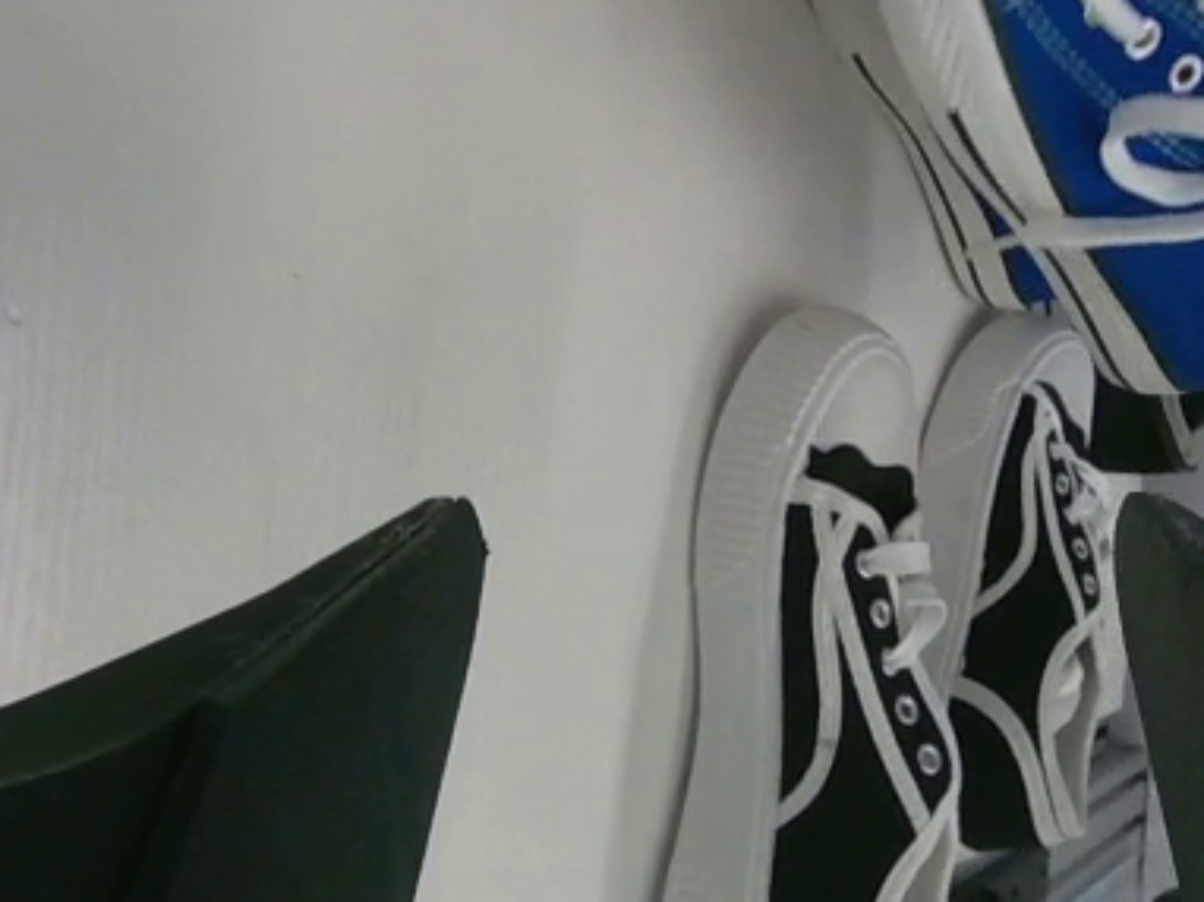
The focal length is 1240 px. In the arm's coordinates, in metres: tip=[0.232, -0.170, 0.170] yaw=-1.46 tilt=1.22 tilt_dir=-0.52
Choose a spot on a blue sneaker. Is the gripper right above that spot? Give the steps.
Blue sneaker: pixel (1123, 99)
Going straight down, the gripper lands at: (104, 466)
Offset right in the picture: about 0.169 m
Offset up in the picture: about 0.082 m
Picture right, in the arm's axes = (cos(yaw), sin(yaw)) = (cos(-1.46), sin(-1.46)) = (0.111, -0.994)
Picture up, in the arm's axes = (-sin(yaw), cos(yaw)) = (0.994, 0.111)
Move = offset right * picture right + offset up * picture up = 0.169 * (0.111, -0.994) + 0.082 * (0.994, 0.111) = (0.100, -0.159) m
Target = tip + move = (0.232, -0.170) + (0.100, -0.159) = (0.332, -0.329) m
Length of the move = sqrt(0.100^2 + (-0.159)^2) = 0.188 m
Lined up (within 0.02 m)? 0.188 >= 0.02, so no
